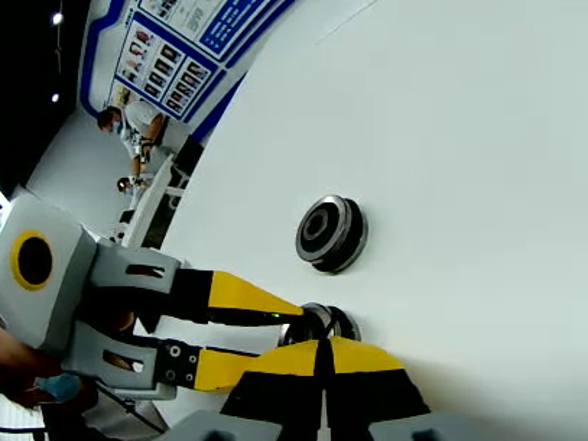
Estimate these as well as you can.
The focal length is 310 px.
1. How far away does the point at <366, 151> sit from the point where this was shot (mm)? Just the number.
202
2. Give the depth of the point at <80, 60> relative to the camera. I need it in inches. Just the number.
107.3
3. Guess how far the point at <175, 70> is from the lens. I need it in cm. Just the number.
273.7
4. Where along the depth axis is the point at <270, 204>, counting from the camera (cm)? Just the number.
28.3
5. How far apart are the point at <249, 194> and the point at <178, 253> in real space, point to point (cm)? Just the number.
22.3
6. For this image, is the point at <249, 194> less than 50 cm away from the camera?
yes
